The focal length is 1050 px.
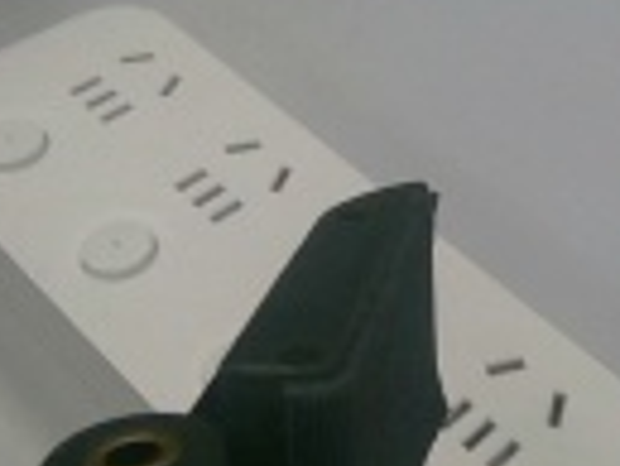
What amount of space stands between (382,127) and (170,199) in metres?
0.08

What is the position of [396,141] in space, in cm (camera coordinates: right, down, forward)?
(2.5, -2.5, 29.4)

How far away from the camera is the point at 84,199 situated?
248 millimetres

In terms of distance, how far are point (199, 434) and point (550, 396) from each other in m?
0.14

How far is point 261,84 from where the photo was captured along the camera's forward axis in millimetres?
313

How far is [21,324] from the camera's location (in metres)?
0.27

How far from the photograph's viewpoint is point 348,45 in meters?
0.32

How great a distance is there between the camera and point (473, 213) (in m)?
0.28

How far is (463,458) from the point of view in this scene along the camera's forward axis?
0.20 m

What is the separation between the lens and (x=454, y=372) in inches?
8.22

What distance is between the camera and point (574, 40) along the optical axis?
31.5 centimetres

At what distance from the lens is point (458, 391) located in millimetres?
206

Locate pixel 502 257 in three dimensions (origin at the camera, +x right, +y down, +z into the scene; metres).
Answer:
(0.050, 0.006, 0.265)

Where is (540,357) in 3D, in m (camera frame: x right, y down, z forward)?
(0.047, 0.026, 0.208)

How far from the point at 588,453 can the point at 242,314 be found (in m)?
0.08
